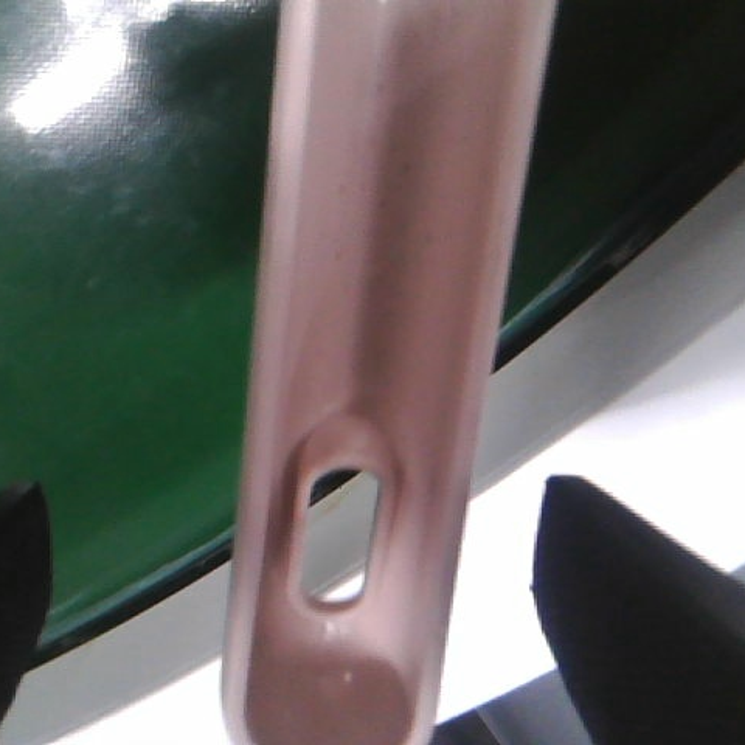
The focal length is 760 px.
**In the wrist camera image, what side-to-side and up-down translation aligns the tool tip with the glossy dark-green circular conveyor belt, in centimetres? Count right and down as positive.**
(-5.5, -4.5)

**How far must the jaws travel forward to reach the level of the glossy dark-green circular conveyor belt, in centimetres?**
7.3

